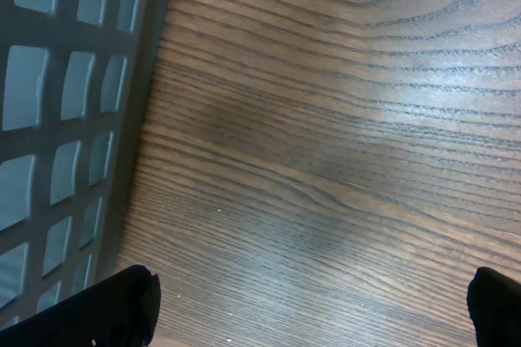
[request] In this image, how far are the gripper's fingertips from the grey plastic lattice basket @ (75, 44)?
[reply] 11.1 cm
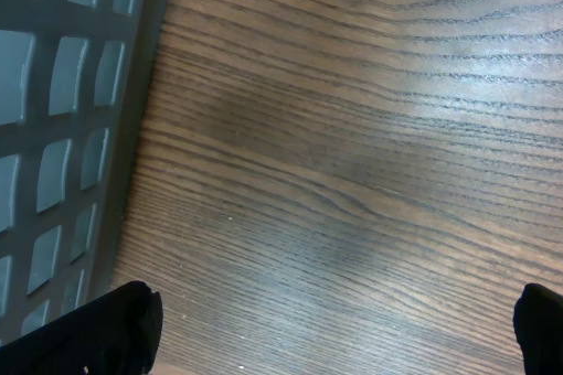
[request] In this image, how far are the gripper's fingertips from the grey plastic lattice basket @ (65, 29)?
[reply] 11.0 cm
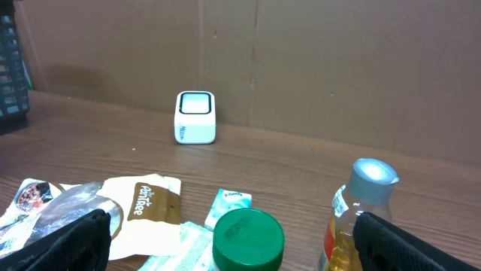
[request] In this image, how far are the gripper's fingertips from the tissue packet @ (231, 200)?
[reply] 25.5 cm
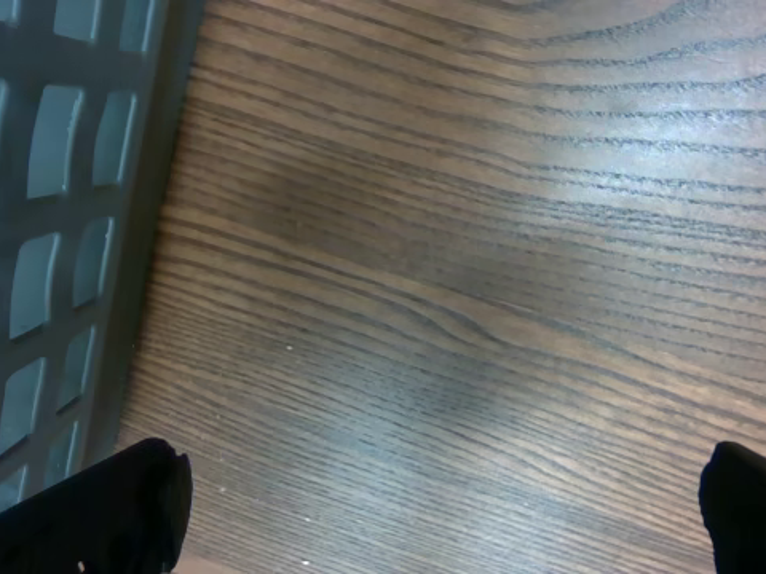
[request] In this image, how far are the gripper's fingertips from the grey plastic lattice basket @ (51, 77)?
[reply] 11.1 cm
